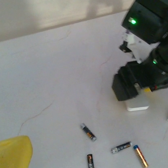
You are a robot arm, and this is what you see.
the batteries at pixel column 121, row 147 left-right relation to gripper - right
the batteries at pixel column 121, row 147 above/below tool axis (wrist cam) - 6.7 in down
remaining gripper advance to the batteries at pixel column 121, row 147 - 6.1 in
